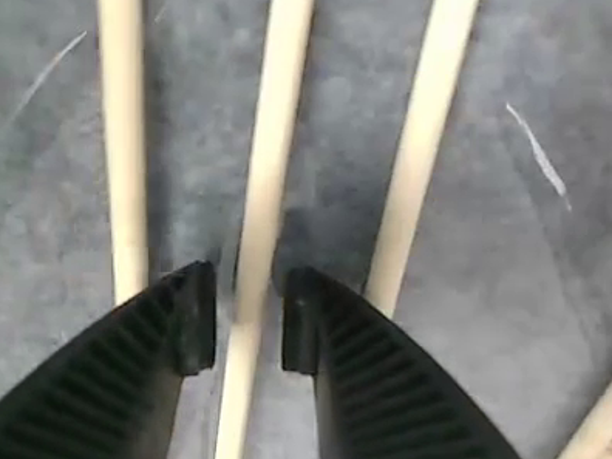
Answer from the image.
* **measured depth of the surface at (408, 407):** 92 millimeters.
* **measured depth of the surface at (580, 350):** 132 millimeters.
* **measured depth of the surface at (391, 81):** 101 millimeters.
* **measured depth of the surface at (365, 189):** 112 millimeters.
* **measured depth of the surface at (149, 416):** 91 millimeters.
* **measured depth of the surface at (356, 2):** 95 millimeters.
